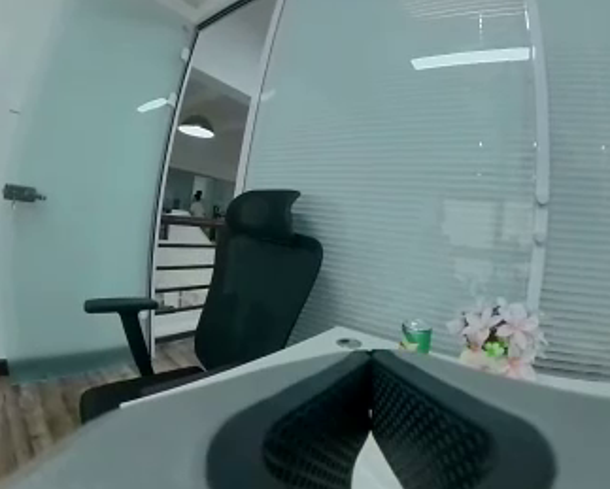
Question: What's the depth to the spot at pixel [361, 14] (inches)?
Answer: 34.9 in

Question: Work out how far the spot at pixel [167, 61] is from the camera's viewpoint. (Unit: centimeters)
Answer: 169.5 cm

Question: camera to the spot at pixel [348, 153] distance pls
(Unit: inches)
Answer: 36.0 in

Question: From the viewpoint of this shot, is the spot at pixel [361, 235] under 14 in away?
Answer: no

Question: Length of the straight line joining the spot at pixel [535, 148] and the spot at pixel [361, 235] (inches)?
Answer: 22.3 in

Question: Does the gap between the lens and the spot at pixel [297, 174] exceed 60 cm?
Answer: yes

